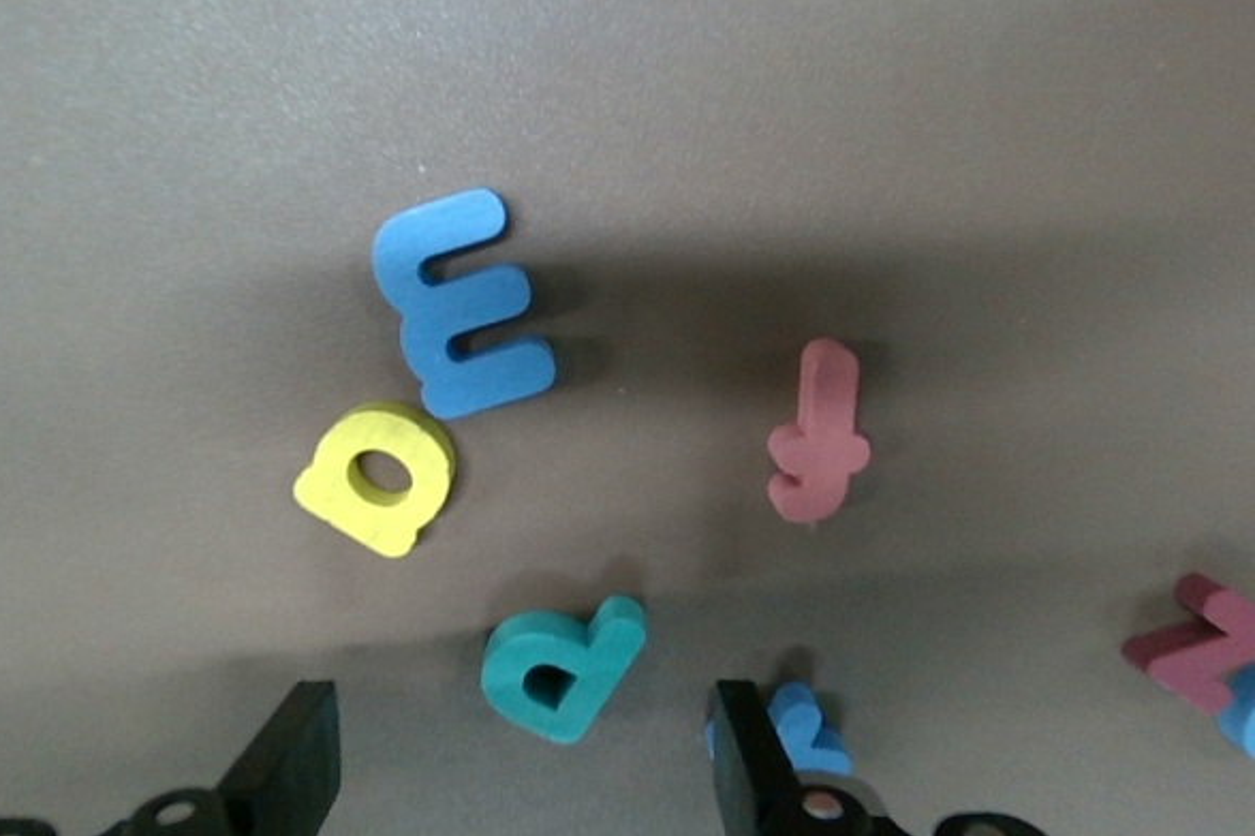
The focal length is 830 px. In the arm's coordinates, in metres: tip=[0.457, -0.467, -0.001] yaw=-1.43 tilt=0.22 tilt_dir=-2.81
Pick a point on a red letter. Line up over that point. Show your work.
Red letter: pixel (1202, 640)
Where the gripper would land: (525, 714)
Gap right in the picture ≈ 0.139 m
Gap up in the picture ≈ 0.009 m
Picture right, in the arm's axes = (cos(yaw), sin(yaw)) = (cos(-1.43), sin(-1.43)) = (0.140, -0.990)
Picture up, in the arm's axes = (-sin(yaw), cos(yaw)) = (0.990, 0.140)
Move = gap right × picture right + gap up × picture up = 0.139 × (0.140, -0.990) + 0.009 × (0.990, 0.140) = (0.028, -0.136) m
New position = tip + move = (0.457, -0.467) + (0.028, -0.136) = (0.485, -0.603) m
Length of the move = √(0.028² + (-0.136)²) = 0.139 m
Already lined up (within 0.02 m)? 0.139 ≥ 0.02, so no
